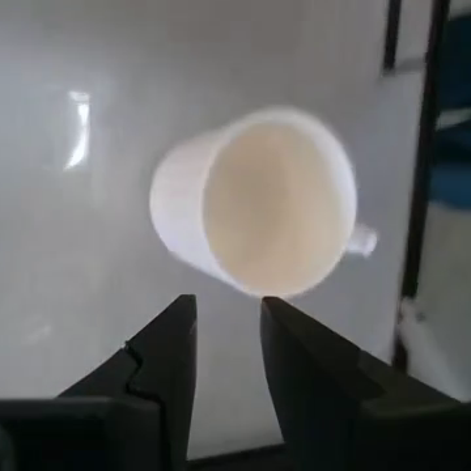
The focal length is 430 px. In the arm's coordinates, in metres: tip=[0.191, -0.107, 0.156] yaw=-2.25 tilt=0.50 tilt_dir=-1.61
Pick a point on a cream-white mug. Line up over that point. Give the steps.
Cream-white mug: pixel (254, 189)
Going straight down, the gripper lands at: (103, 258)
Error right in the picture ~ 0.104 m
Error up in the picture ~ 0.044 m
Picture right, in the arm's axes = (cos(yaw), sin(yaw)) = (cos(-2.25), sin(-2.25)) = (-0.628, -0.778)
Picture up, in the arm's axes = (-sin(yaw), cos(yaw)) = (0.778, -0.628)
Move = error right * picture right + error up * picture up = 0.104 * (-0.628, -0.778) + 0.044 * (0.778, -0.628) = (-0.031, -0.109) m
New position = tip + move = (0.191, -0.107) + (-0.031, -0.109) = (0.160, -0.216) m
Distance to move = sqrt((-0.031)**2 + (-0.109)**2) = 0.113 m
Lined up already (within 0.02 m)? 0.113 >= 0.02, so no
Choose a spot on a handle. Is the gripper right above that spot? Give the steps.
Handle: pixel (361, 246)
Going straight down, the gripper lands at: (103, 258)
Error right in the picture ~ 0.197 m
Error up in the picture ~ 0.001 m
Picture right, in the arm's axes = (cos(yaw), sin(yaw)) = (cos(-2.25), sin(-2.25)) = (-0.628, -0.778)
Picture up, in the arm's axes = (-sin(yaw), cos(yaw)) = (0.778, -0.628)
Move = error right * picture right + error up * picture up = 0.197 * (-0.628, -0.778) + 0.001 * (0.778, -0.628) = (-0.123, -0.154) m
New position = tip + move = (0.191, -0.107) + (-0.123, -0.154) = (0.068, -0.261) m
Distance to move = sqrt((-0.123)**2 + (-0.154)**2) = 0.197 m
Lined up (within 0.02 m)? 0.197 >= 0.02, so no
